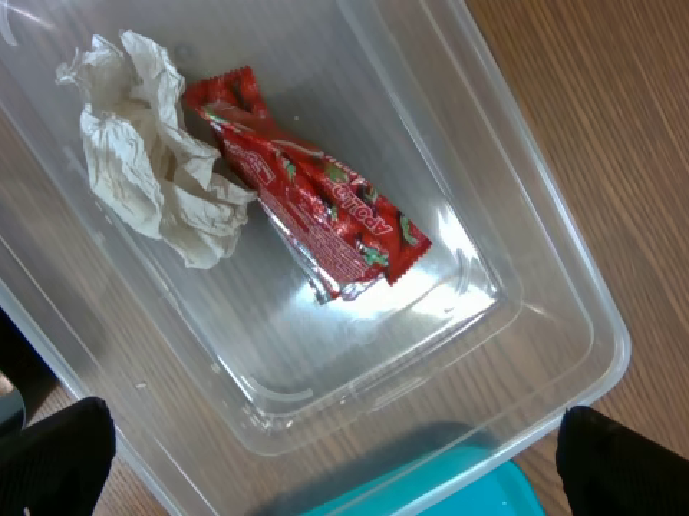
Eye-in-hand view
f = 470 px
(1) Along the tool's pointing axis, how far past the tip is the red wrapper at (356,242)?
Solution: 13.4 centimeters
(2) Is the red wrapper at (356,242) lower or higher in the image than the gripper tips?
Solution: higher
